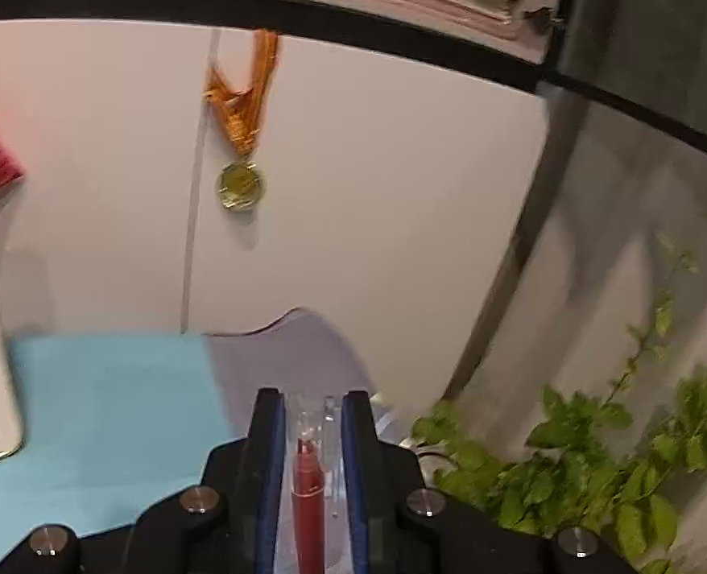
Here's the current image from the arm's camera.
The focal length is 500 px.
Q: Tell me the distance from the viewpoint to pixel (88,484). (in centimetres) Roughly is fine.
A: 32
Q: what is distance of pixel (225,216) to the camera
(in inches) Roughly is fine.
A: 25
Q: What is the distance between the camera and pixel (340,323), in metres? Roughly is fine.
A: 0.81
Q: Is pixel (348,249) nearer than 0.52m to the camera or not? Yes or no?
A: No
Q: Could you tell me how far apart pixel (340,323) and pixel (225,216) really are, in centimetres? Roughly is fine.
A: 27
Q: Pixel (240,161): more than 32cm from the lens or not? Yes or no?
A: Yes
